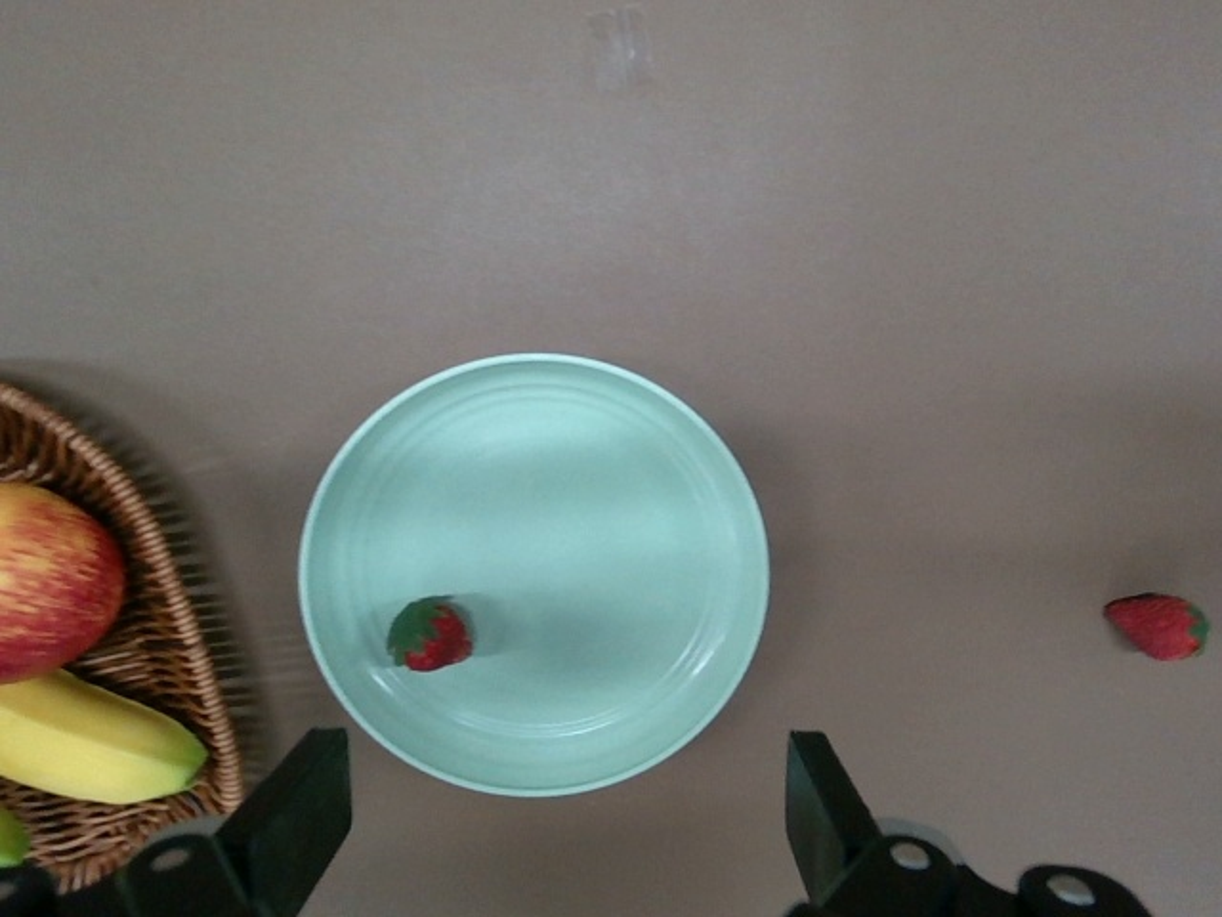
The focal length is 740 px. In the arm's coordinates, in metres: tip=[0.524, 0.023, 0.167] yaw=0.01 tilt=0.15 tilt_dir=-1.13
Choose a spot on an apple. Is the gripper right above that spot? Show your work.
Apple: pixel (50, 579)
Going straight down, the gripper lands at: (570, 522)
Gap right in the picture ≈ -0.185 m
Gap up in the picture ≈ 0.004 m
Picture right, in the arm's axes = (cos(yaw), sin(yaw)) = (cos(0.01), sin(0.01)) = (1.000, 0.010)
Picture up, in the arm's axes = (-sin(yaw), cos(yaw)) = (-0.010, 1.000)
Move = gap right × picture right + gap up × picture up = -0.185 × (1.000, 0.010) + 0.004 × (-0.010, 1.000) = (-0.185, 0.002) m
New position = tip + move = (0.524, 0.023) + (-0.185, 0.002) = (0.339, 0.025) m
Distance to move = √((-0.185)² + 0.002²) = 0.185 m
Lined up (within 0.02 m)? 0.185 ≥ 0.02, so no
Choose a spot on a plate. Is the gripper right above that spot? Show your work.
Plate: pixel (537, 574)
Going straight down, the gripper lands at: (570, 522)
Gap right in the picture ≈ -0.016 m
Gap up in the picture ≈ -0.024 m
Picture right, in the arm's axes = (cos(yaw), sin(yaw)) = (cos(0.01), sin(0.01)) = (1.000, 0.010)
Picture up, in the arm's axes = (-sin(yaw), cos(yaw)) = (-0.010, 1.000)
Move = gap right × picture right + gap up × picture up = -0.016 × (1.000, 0.010) + (-0.024) × (-0.010, 1.000) = (-0.016, -0.024) m
New position = tip + move = (0.524, 0.023) + (-0.016, -0.024) = (0.508, -0.001) m
Distance to move = √((-0.016)² + (-0.024)²) = 0.029 m
Lined up (within 0.02 m)? 0.029 ≥ 0.02, so no
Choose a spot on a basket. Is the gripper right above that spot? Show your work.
Basket: pixel (165, 652)
Going straight down, the gripper lands at: (570, 522)
Gap right in the picture ≈ -0.176 m
Gap up in the picture ≈ -0.047 m
Picture right, in the arm's axes = (cos(yaw), sin(yaw)) = (cos(0.01), sin(0.01)) = (1.000, 0.010)
Picture up, in the arm's axes = (-sin(yaw), cos(yaw)) = (-0.010, 1.000)
Move = gap right × picture right + gap up × picture up = -0.176 × (1.000, 0.010) + (-0.047) × (-0.010, 1.000) = (-0.176, -0.049) m
New position = tip + move = (0.524, 0.023) + (-0.176, -0.049) = (0.348, -0.026) m
Distance to move = √((-0.176)² + (-0.049)²) = 0.183 m
Lined up (within 0.02 m)? 0.183 ≥ 0.02, so no
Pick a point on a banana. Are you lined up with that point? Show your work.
Banana: pixel (86, 744)
Going straight down, the gripper lands at: (570, 522)
Gap right in the picture ≈ -0.193 m
Gap up in the picture ≈ -0.069 m
Picture right, in the arm's axes = (cos(yaw), sin(yaw)) = (cos(0.01), sin(0.01)) = (1.000, 0.010)
Picture up, in the arm's axes = (-sin(yaw), cos(yaw)) = (-0.010, 1.000)
Move = gap right × picture right + gap up × picture up = -0.193 × (1.000, 0.010) + (-0.069) × (-0.010, 1.000) = (-0.192, -0.071) m
New position = tip + move = (0.524, 0.023) + (-0.192, -0.071) = (0.332, -0.048) m
Distance to move = √((-0.192)² + (-0.071)²) = 0.205 m
Lined up (within 0.02 m)? 0.205 ≥ 0.02, so no
